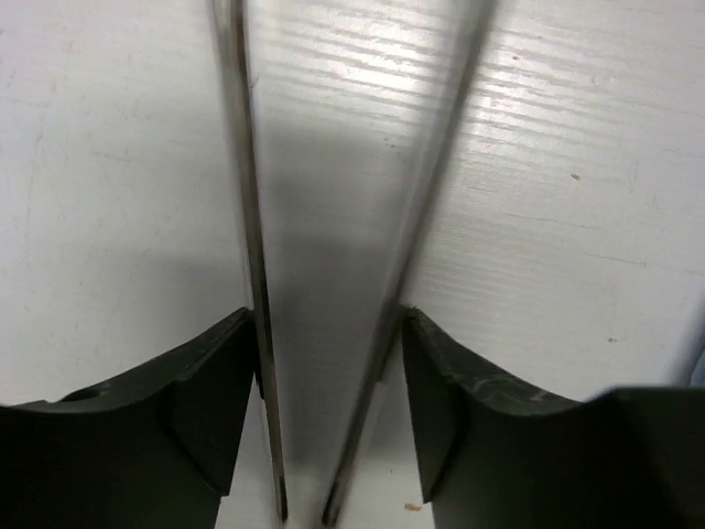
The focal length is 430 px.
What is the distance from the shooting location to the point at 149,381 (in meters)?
0.08

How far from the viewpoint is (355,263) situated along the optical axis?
0.463 feet

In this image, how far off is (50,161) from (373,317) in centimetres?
11.4

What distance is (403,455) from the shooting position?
16.4cm

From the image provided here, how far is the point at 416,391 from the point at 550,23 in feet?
0.36

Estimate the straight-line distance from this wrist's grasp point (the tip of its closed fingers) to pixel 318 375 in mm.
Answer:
22

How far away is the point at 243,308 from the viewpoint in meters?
0.14

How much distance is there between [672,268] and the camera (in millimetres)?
140

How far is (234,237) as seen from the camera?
0.14 metres

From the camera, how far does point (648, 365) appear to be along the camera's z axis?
0.15m

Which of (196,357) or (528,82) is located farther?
(528,82)

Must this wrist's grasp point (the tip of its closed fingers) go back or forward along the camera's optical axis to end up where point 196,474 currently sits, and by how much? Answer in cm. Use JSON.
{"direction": "back", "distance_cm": 5.7}

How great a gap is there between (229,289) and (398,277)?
2.21 inches

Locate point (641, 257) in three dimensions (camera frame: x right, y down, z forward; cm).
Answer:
(9.7, -0.4, 13.9)

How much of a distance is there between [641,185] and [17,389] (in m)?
0.22

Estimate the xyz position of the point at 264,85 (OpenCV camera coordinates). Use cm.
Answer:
(-2.3, -5.3, 12.5)

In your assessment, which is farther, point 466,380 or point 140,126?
point 140,126

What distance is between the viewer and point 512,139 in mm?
129

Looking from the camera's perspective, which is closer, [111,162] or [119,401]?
[119,401]

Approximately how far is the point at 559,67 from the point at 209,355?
4.86 inches

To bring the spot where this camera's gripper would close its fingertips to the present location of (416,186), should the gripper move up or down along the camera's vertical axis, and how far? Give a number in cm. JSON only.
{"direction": "up", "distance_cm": 4.2}

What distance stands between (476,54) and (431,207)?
4.5cm

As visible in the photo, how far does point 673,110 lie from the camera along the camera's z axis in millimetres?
126

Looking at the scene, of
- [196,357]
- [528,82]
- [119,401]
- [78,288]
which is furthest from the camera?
[78,288]

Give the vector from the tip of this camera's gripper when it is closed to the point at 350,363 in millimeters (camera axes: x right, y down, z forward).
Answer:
(8, 16, 3)

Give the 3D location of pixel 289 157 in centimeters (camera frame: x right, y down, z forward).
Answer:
(-1.7, -3.4, 13.1)

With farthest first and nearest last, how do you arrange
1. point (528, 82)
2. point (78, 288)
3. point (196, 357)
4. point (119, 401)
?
point (78, 288) > point (528, 82) > point (196, 357) > point (119, 401)
